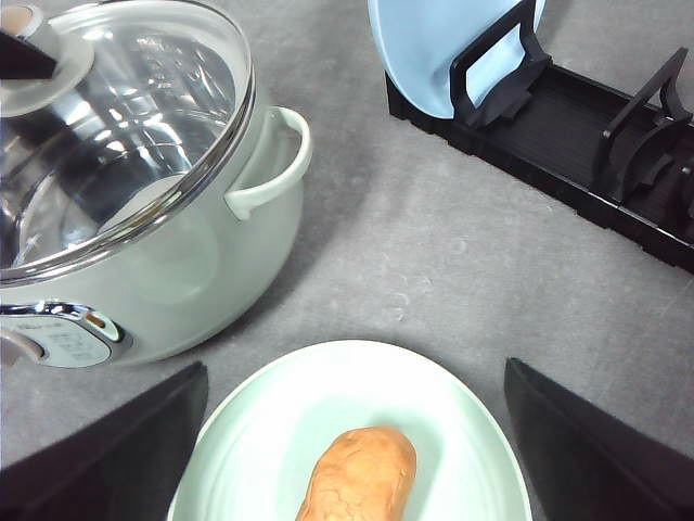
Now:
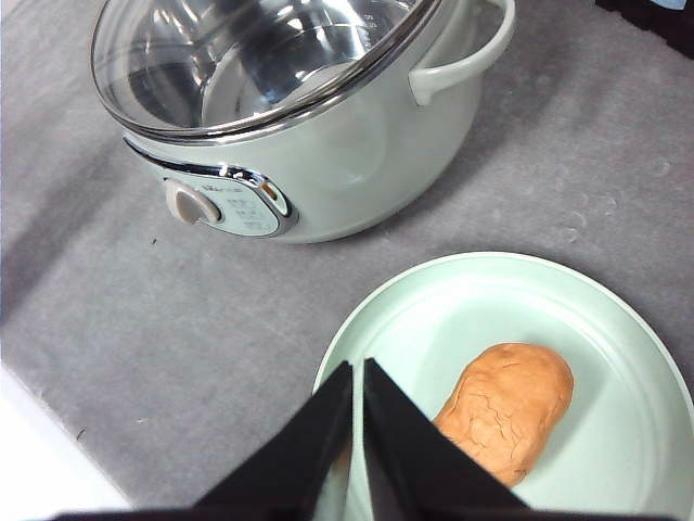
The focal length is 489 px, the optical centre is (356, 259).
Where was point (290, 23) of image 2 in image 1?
[109, 146]
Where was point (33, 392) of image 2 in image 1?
out of view
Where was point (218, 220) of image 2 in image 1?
[42, 357]
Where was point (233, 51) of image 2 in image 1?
[49, 180]
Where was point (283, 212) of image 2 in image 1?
[114, 338]
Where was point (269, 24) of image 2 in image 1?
[86, 150]
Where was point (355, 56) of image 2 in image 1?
[180, 172]
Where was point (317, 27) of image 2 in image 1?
[139, 147]
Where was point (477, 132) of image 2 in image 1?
[307, 231]
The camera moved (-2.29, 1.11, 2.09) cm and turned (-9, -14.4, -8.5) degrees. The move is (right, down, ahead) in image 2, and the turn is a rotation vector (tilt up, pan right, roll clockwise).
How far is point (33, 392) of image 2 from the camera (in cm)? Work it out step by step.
Match in image 1: out of view, so can't triangulate
Estimated depth ≈ 39.0 cm
